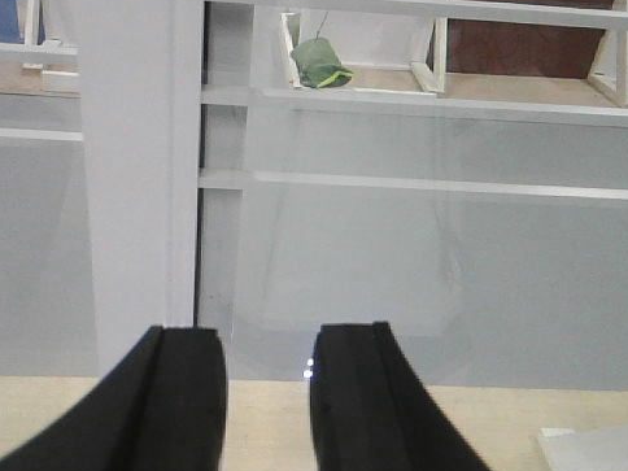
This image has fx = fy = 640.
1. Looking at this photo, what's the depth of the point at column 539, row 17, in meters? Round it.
about 0.41m
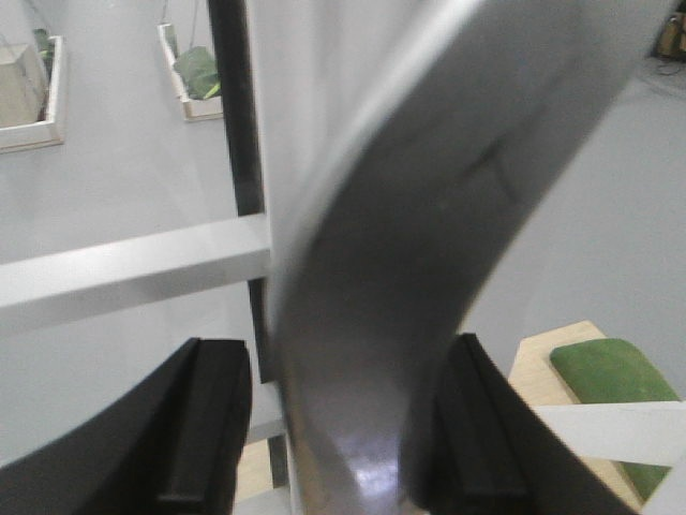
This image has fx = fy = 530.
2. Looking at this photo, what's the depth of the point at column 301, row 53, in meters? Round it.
about 0.11m
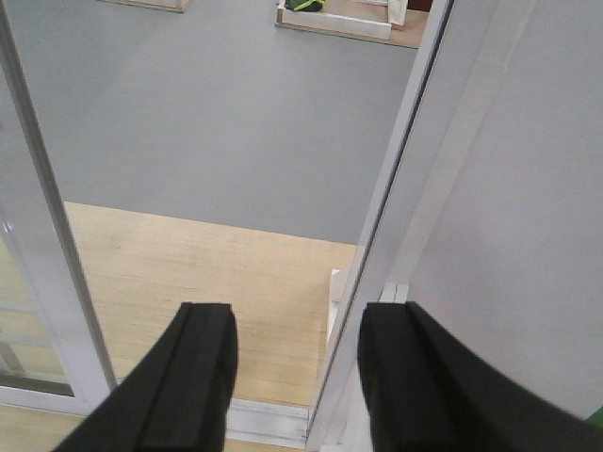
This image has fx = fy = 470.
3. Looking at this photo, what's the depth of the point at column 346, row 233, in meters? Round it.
about 1.55m
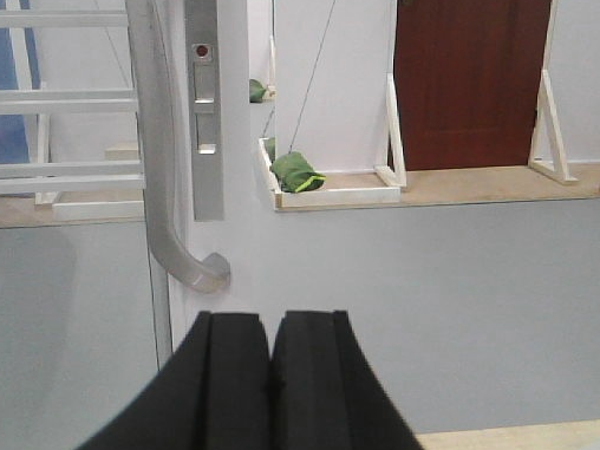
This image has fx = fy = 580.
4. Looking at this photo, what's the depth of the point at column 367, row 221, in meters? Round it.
about 2.82m
